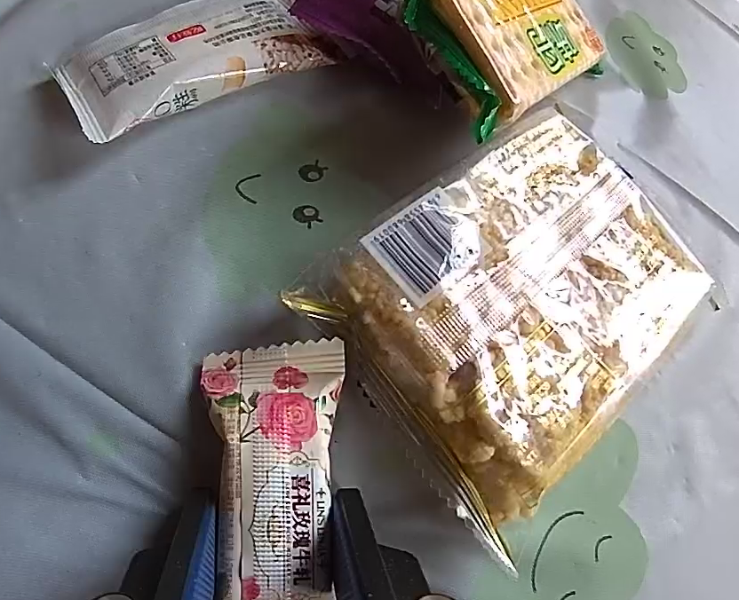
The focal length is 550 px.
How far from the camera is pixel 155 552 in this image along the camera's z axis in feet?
0.28

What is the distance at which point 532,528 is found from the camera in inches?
4.85

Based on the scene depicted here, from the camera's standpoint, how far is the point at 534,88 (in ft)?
0.48

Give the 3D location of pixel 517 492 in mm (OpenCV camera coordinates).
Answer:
(33, 41, 111)

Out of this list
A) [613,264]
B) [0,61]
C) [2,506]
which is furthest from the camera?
[0,61]

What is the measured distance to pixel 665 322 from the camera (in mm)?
132

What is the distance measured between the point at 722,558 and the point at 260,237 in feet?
0.55

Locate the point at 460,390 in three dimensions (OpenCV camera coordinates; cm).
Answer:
(2.0, 1.9, 11.4)

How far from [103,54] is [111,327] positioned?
0.09 m

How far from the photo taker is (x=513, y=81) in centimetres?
14.1

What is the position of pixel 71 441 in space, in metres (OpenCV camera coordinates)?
(-0.070, 0.033, 0.113)

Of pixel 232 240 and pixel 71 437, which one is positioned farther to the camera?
pixel 232 240

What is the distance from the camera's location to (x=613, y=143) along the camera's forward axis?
18.3 cm

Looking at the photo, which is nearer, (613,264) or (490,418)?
(490,418)

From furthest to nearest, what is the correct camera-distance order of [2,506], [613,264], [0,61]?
1. [0,61]
2. [613,264]
3. [2,506]

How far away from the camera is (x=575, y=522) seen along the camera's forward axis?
126 millimetres

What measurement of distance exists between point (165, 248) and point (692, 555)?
174mm

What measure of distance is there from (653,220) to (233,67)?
0.434ft

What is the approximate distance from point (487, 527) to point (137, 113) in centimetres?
14.3

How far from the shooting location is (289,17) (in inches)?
6.66

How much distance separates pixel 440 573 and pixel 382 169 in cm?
11.1

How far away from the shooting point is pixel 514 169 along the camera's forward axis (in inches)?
5.56

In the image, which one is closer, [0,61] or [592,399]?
[592,399]
